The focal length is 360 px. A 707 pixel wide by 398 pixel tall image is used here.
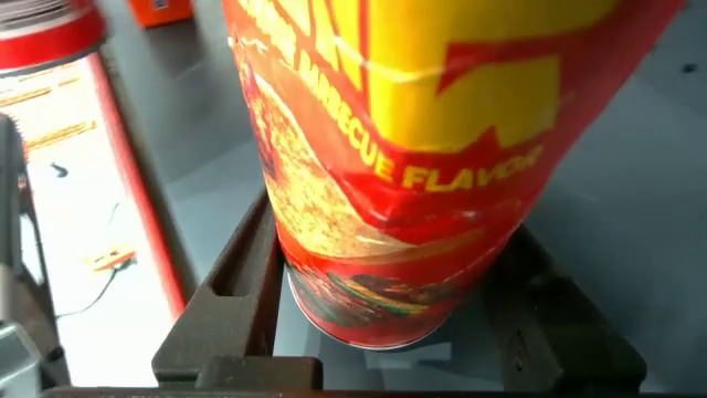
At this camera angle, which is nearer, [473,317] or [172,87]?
[473,317]

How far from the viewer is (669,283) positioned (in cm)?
18.3

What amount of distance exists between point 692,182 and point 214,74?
0.311 meters

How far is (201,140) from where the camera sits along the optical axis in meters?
0.225

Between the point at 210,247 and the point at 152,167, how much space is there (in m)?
0.067

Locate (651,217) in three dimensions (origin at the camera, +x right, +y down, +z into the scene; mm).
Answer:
(169, 11, 203)

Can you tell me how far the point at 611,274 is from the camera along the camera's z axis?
0.187 metres

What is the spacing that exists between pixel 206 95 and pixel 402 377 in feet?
0.695

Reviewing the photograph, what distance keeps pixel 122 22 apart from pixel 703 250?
1.381ft

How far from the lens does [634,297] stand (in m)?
0.180

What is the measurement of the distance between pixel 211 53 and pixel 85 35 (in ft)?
0.394

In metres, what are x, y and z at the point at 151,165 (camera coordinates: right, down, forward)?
(-0.117, -0.019, 0.211)

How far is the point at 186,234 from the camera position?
0.186m

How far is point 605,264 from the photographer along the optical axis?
0.190 meters

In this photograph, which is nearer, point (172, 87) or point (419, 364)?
point (419, 364)

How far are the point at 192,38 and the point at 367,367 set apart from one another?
10.33 inches

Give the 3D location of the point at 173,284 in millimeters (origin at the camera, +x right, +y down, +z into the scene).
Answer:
(-85, 42, 172)

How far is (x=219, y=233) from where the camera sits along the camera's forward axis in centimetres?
18.7

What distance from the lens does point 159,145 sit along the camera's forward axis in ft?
0.723

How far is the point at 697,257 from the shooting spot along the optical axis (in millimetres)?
190

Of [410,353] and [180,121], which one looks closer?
[410,353]
